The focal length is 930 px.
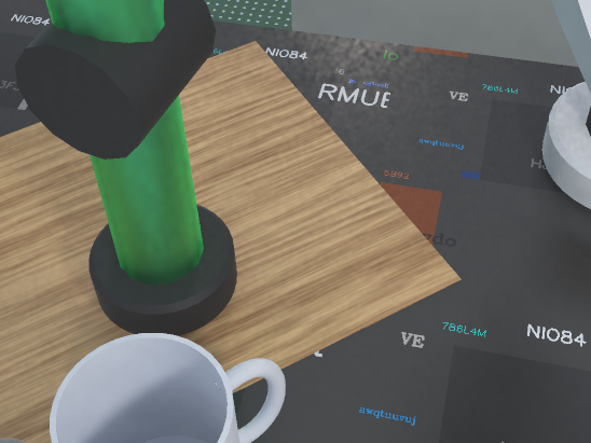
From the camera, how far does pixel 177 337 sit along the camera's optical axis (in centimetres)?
48.1

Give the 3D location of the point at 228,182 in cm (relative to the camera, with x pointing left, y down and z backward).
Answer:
(5.1, -2.9, -70.2)

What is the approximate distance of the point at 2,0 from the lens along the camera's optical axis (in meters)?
0.861

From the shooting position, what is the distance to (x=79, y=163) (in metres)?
0.720

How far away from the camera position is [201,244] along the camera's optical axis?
0.607 m

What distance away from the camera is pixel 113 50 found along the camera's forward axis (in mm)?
446

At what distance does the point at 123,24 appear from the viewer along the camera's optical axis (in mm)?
443

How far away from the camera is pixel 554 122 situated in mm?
686

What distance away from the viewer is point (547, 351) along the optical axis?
1.967 ft

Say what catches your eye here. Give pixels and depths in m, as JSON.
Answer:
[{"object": "mug", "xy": [159, 433], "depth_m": 0.559}]
